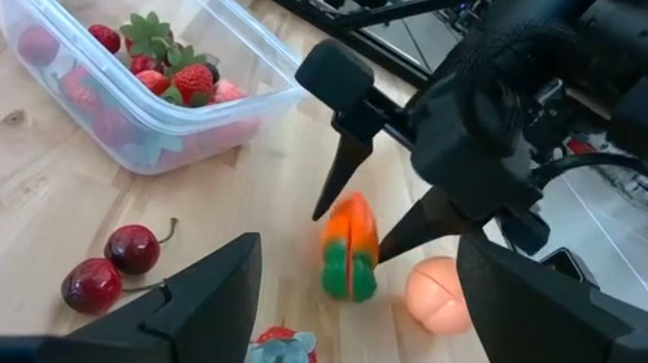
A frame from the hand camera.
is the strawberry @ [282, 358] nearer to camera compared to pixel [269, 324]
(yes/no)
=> yes
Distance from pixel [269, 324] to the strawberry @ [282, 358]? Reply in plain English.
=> The strawberry @ [282, 358] and pixel [269, 324] sit about 3.4 cm from each other.
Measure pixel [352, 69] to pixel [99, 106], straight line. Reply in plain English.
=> The vector from pixel [352, 69] to pixel [99, 106] has a length of 14.6 cm.
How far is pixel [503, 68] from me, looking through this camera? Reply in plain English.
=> Pixel [503, 68] has a depth from the camera of 20.8 cm.
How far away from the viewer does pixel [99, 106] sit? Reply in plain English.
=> The camera sees pixel [99, 106] at a depth of 23.9 cm.
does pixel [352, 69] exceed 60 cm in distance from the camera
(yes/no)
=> no
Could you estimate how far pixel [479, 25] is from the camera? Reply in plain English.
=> The estimated depth of pixel [479, 25] from the camera is 23.6 cm.
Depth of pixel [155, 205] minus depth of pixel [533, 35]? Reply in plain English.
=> The extra depth of pixel [155, 205] over pixel [533, 35] is 3.9 cm.
